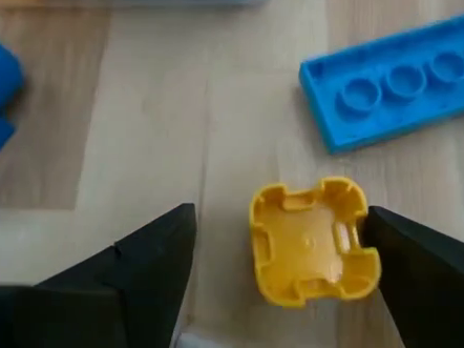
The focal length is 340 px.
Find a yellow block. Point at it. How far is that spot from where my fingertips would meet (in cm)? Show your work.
Where the fingertips would meet: at (281, 218), depth ≈ 10.9 cm
Yellow block: at (314, 242), depth ≈ 10.0 cm
Ahead = object depth − fingertip depth = 10.0 − 10.9 = -0.9 cm
Right of the fingertips ≈ 0.9 cm
Down from the fingertips ≈ 0.6 cm
Distance = √(ahead² + right² + down²) = √((-0.9)² + 0.9² + 0.6²) = 1.4 cm
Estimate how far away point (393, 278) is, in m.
0.088
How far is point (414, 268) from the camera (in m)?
0.079
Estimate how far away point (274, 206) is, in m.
0.103
